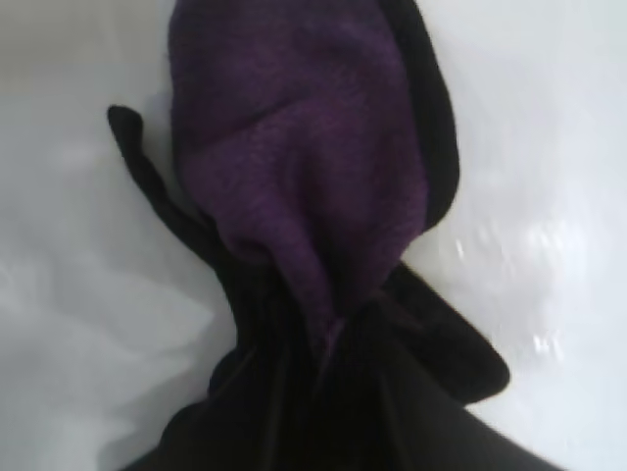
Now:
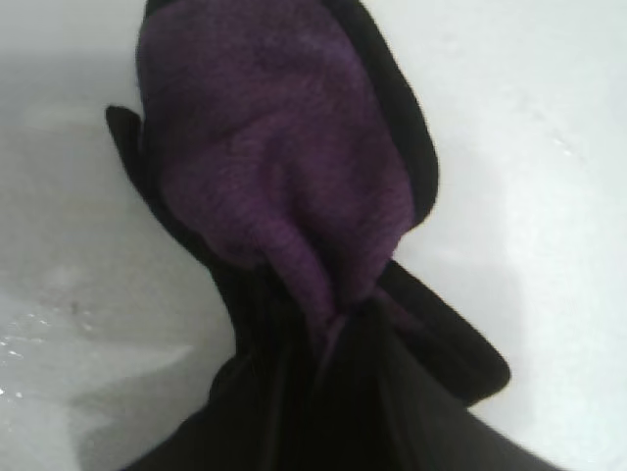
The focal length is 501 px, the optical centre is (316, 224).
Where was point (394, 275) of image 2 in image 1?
moved
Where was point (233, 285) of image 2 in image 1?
moved
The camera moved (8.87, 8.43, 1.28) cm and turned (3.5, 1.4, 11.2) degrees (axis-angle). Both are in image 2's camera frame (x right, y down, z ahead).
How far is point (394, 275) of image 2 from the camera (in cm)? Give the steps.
Match in image 1: it moved, so can't triangulate
Estimated depth ≈ 12.9 cm
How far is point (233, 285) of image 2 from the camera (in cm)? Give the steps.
Match in image 1: it moved, so can't triangulate
Estimated depth ≈ 12.8 cm
